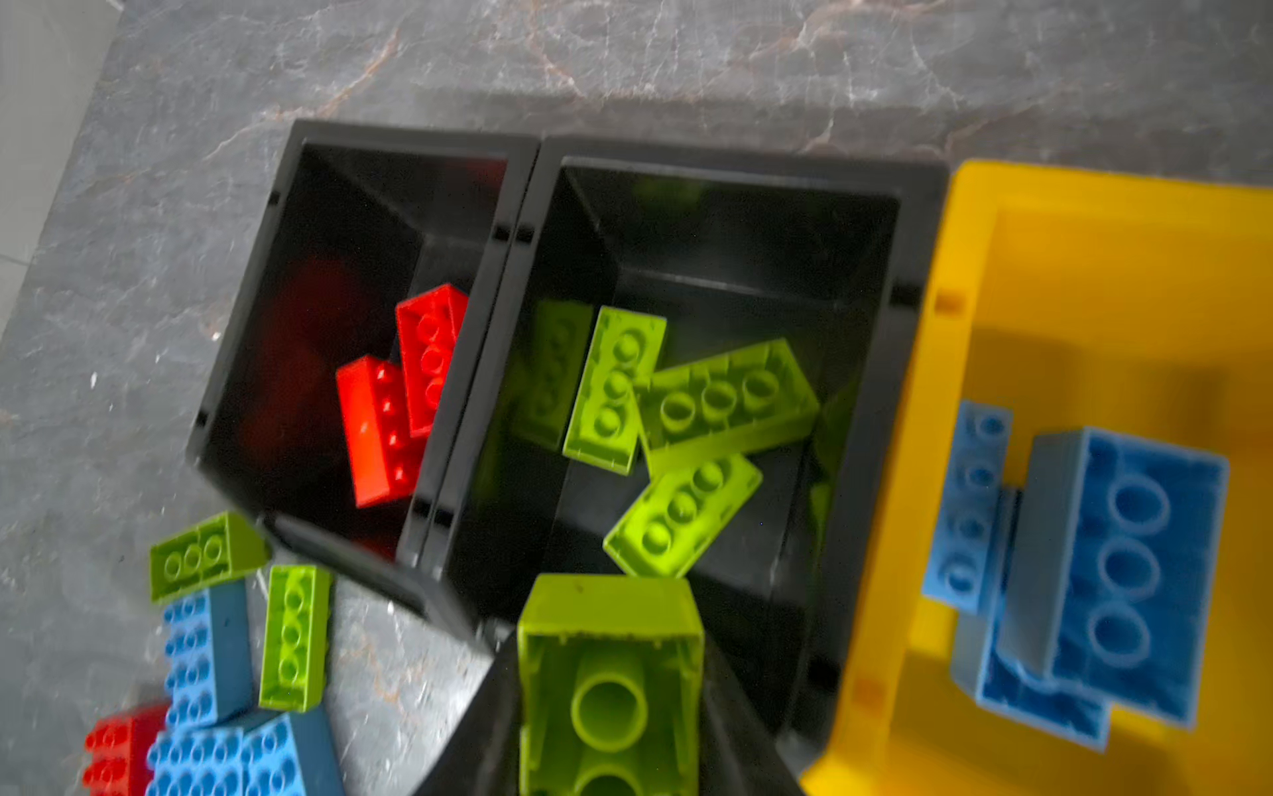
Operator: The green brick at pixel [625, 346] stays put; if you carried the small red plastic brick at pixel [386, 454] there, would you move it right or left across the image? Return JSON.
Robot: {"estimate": "right"}
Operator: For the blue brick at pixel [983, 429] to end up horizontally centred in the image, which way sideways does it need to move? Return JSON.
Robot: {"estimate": "left"}
